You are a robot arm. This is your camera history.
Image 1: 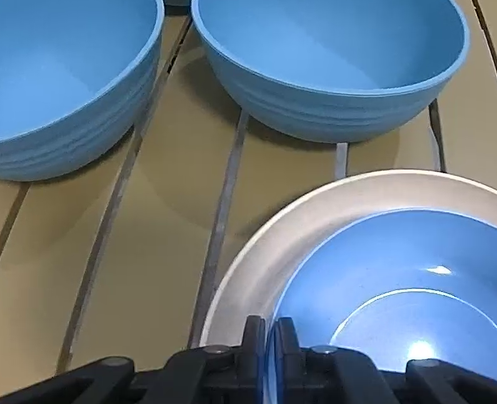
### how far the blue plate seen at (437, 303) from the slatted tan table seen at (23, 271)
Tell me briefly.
roughly 207 millimetres

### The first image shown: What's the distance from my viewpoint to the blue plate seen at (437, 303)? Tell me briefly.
Maybe 191 millimetres.

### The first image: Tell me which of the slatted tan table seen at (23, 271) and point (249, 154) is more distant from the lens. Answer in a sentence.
Point (249, 154), it's more distant.

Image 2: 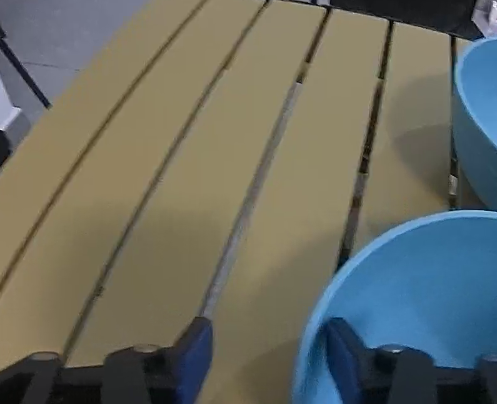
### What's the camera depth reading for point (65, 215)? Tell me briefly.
Roughly 273 millimetres.

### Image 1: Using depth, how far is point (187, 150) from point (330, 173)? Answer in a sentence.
I'd say 83 millimetres.

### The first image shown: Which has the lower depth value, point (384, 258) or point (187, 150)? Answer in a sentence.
The nearer one is point (384, 258).

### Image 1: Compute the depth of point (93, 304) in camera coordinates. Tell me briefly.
Roughly 217 millimetres.

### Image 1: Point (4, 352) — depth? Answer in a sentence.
Its depth is about 203 millimetres.

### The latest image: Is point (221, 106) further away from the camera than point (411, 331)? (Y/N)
Y

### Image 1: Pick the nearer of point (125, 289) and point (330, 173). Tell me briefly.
point (125, 289)

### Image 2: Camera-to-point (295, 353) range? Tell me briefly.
Estimated at 217 millimetres.

